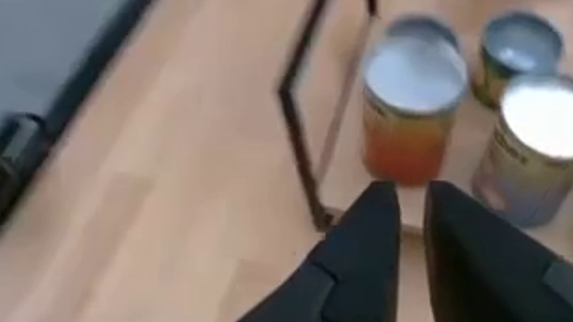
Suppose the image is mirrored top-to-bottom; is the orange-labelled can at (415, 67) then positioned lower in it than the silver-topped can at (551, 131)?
Yes

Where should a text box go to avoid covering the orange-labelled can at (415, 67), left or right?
Left

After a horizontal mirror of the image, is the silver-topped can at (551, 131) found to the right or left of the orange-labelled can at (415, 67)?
Left

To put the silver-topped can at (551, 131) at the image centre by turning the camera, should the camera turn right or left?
Right

